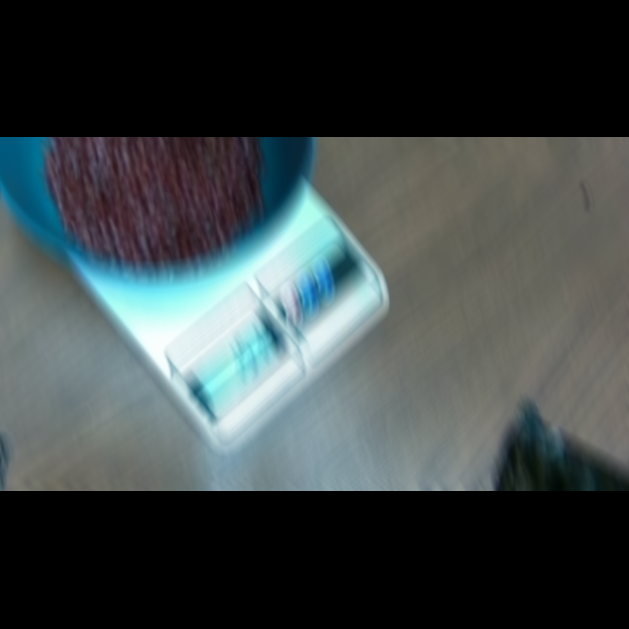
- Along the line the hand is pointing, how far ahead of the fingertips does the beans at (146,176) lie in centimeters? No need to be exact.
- approx. 23 cm
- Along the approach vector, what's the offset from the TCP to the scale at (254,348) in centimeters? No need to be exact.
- approx. 20 cm
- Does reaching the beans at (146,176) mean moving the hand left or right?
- left
